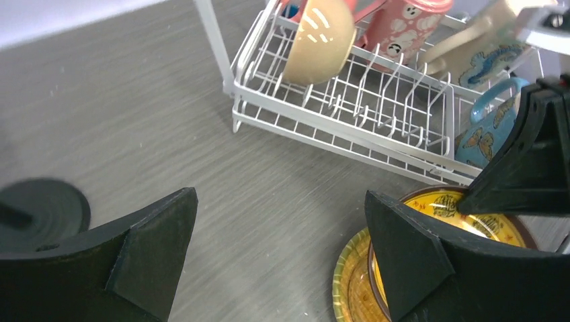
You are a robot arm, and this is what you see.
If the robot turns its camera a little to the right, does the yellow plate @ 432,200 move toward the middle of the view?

yes

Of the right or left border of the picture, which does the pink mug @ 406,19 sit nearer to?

right

